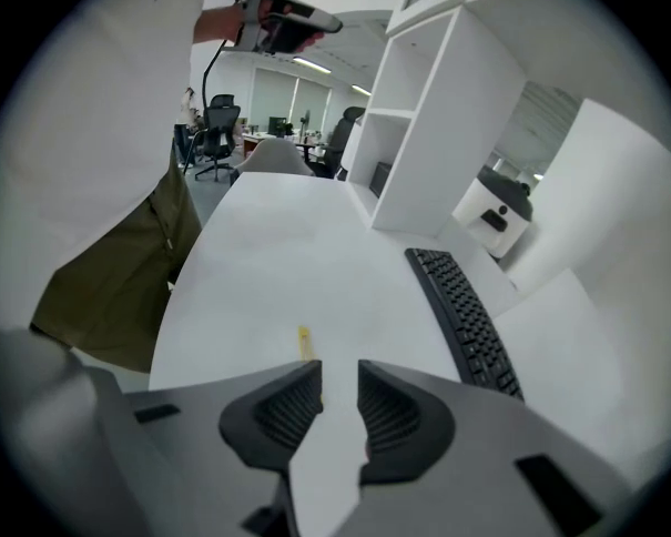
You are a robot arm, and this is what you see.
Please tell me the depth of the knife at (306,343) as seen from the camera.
0.187 m.

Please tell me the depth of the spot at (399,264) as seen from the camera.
0.323 m.

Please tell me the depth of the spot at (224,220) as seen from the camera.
0.300 m.

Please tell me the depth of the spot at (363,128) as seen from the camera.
0.426 m.

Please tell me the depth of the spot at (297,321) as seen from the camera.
0.204 m.

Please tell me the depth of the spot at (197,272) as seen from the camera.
0.213 m.

